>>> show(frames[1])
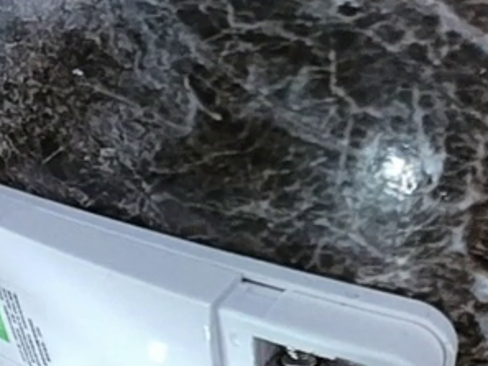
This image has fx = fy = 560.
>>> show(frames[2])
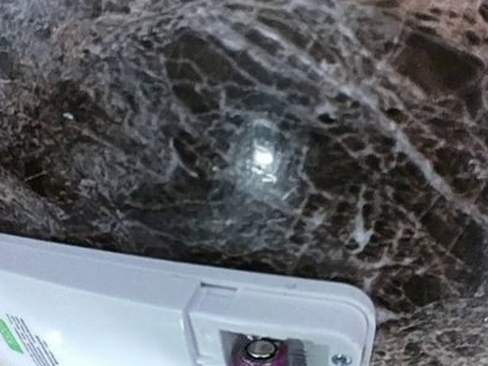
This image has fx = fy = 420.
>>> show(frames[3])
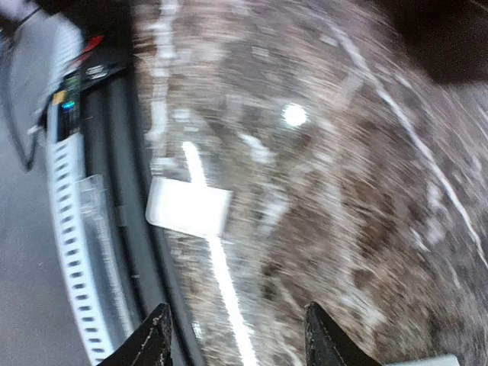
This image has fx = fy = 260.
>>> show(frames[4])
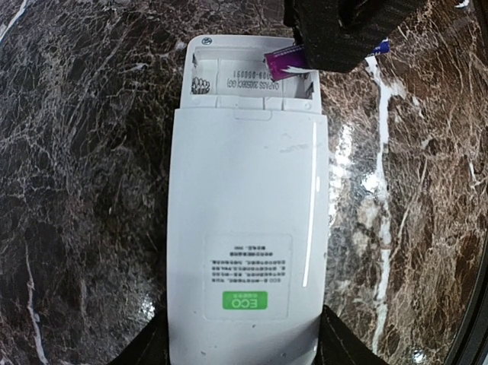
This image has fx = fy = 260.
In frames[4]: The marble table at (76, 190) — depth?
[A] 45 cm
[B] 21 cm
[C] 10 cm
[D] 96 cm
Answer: [C] 10 cm
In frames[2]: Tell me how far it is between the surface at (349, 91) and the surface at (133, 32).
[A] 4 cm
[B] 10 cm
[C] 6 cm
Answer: [A] 4 cm
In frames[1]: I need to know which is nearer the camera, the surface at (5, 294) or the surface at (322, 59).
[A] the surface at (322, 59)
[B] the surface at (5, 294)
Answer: [A] the surface at (322, 59)
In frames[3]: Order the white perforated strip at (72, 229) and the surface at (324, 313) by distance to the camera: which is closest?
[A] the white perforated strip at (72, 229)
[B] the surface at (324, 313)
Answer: [B] the surface at (324, 313)
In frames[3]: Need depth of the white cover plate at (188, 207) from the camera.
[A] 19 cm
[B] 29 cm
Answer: [A] 19 cm
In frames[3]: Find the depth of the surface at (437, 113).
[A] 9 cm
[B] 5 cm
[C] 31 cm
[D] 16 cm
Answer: [D] 16 cm
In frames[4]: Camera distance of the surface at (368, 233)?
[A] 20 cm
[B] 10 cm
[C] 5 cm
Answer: [B] 10 cm
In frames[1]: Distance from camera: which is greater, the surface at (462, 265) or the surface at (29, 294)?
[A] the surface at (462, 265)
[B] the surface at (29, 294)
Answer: [B] the surface at (29, 294)
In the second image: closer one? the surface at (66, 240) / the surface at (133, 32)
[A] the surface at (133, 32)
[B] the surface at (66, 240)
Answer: [A] the surface at (133, 32)
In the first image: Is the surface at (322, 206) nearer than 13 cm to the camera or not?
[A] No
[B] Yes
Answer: [B] Yes
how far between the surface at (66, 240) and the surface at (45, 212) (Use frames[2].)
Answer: 1 cm.
